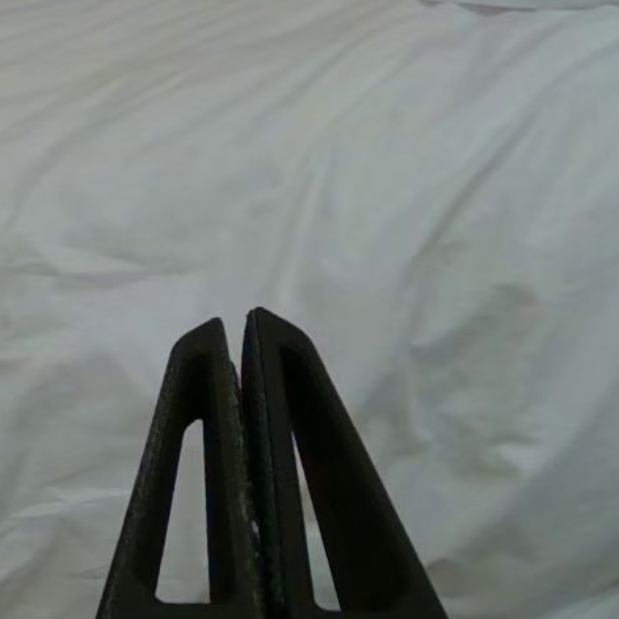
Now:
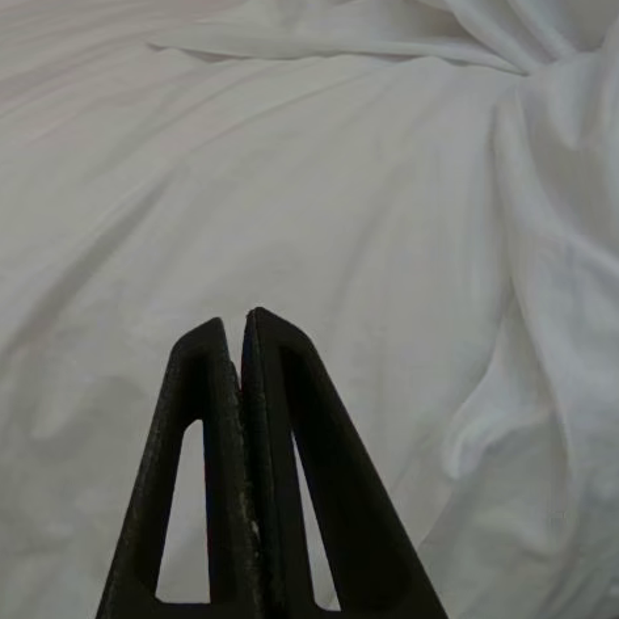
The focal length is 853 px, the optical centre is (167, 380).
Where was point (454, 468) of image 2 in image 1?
out of view
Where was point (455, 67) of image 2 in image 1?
out of view
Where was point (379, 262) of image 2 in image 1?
out of view
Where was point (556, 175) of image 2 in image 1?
out of view
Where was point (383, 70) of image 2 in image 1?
out of view
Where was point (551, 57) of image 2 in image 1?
out of view
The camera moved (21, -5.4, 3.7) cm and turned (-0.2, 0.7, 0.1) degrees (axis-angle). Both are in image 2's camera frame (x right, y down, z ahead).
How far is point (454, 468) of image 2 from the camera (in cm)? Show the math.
In image 1: out of view, so can't triangulate
Estimated depth ≈ 39.0 cm
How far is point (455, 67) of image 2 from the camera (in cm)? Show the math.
In image 1: out of view, so can't triangulate
Estimated depth ≈ 51.7 cm
